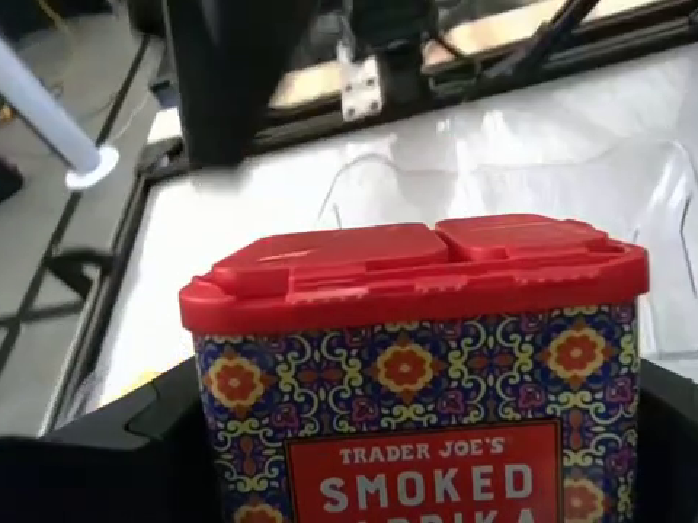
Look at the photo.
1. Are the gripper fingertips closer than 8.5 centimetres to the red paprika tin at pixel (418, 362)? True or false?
true
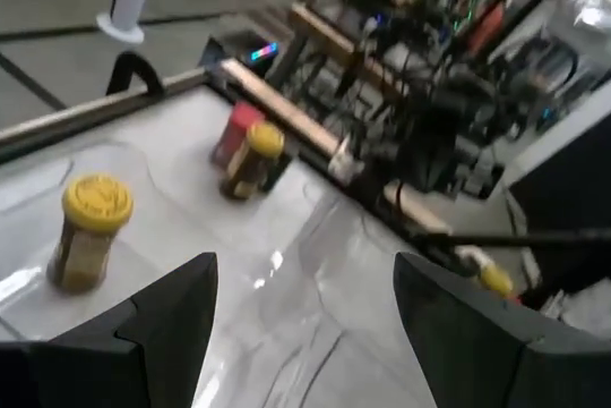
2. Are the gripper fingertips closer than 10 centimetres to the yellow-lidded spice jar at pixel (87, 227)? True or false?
false
